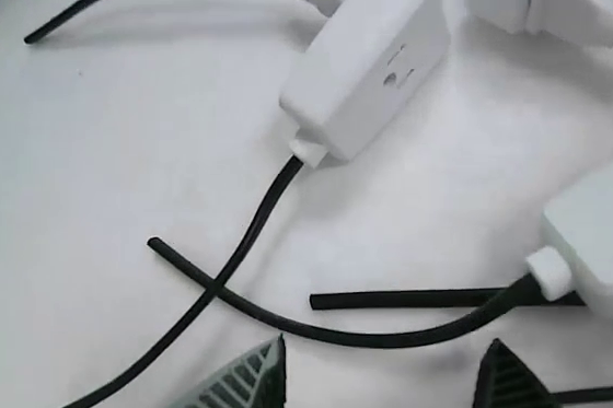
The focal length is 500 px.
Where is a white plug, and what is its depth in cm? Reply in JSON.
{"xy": [377, 48], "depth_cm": 13.1}
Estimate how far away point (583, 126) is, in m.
0.126
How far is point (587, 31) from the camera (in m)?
0.122
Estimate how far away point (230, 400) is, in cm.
10.5
